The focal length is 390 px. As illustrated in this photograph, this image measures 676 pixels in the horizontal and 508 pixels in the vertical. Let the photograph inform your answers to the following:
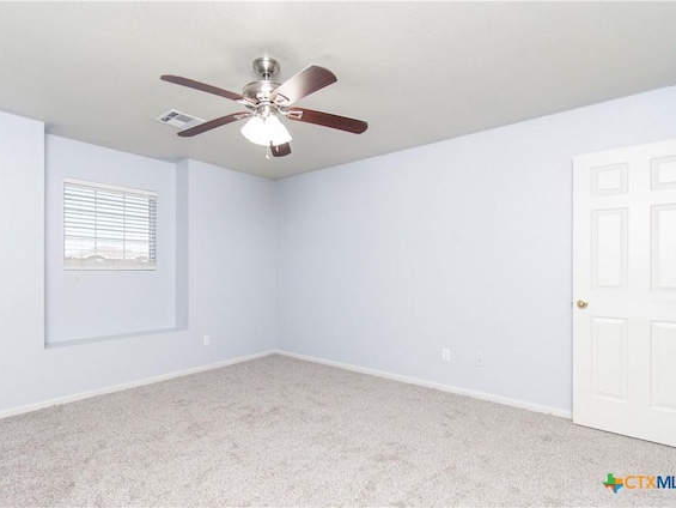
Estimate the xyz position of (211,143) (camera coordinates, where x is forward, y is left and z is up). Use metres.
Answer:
(3.92, 1.29, 1.12)

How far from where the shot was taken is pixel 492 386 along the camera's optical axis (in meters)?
3.58

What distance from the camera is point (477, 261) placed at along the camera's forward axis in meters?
3.69

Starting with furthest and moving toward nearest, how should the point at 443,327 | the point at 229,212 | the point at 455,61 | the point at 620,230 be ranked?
1. the point at 229,212
2. the point at 443,327
3. the point at 620,230
4. the point at 455,61

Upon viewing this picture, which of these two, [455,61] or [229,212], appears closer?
[455,61]

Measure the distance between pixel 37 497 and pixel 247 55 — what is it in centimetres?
266

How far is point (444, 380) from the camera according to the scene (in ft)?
12.7

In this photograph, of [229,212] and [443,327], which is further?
[229,212]

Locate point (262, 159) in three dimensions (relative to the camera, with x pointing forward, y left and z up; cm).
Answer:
(451, 88, 109)

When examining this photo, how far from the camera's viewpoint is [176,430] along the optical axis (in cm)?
283

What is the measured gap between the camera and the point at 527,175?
3.42 m

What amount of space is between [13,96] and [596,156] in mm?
4341

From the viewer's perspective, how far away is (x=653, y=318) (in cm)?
280

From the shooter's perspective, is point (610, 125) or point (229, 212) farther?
point (229, 212)

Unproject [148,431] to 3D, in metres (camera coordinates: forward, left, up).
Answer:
(2.81, 1.38, -1.30)

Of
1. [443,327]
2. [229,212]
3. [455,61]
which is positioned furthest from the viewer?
[229,212]

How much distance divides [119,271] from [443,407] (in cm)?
354

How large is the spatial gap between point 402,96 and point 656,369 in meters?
2.59

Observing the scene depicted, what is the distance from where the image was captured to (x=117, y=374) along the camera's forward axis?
378 cm

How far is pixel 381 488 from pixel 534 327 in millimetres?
1972

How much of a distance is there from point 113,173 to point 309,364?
311 cm

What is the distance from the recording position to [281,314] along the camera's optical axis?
5.42 meters

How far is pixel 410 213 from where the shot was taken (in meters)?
4.16
